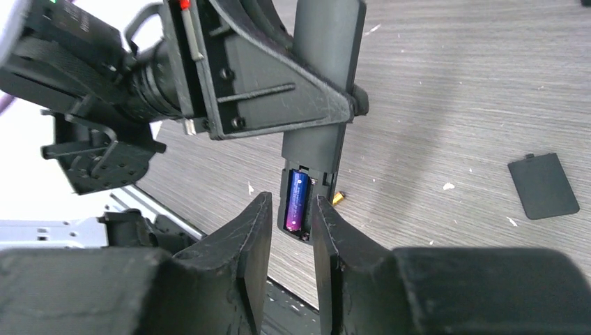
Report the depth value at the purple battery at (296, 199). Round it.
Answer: The camera is 19 centimeters from the purple battery at (296, 199).
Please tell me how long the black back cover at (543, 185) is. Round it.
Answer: Somewhere around 6 centimeters.
